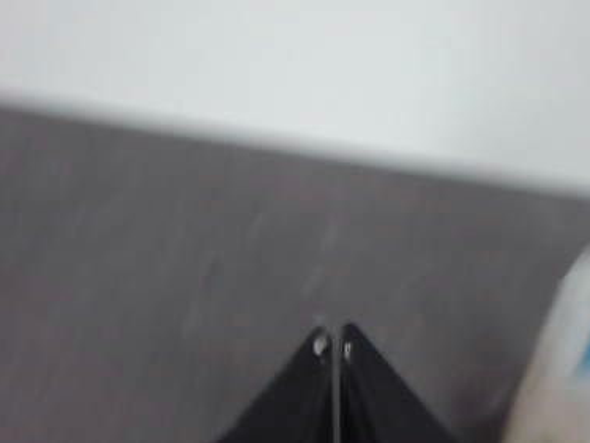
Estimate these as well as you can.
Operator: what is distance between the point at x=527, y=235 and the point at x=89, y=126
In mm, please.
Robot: About 467 mm
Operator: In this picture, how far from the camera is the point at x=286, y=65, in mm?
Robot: About 742 mm
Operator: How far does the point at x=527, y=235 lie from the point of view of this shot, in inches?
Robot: About 27.7 in
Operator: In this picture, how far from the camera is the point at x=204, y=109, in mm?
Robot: About 768 mm
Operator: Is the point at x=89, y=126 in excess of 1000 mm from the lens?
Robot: No
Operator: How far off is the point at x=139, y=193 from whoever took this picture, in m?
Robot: About 0.649 m
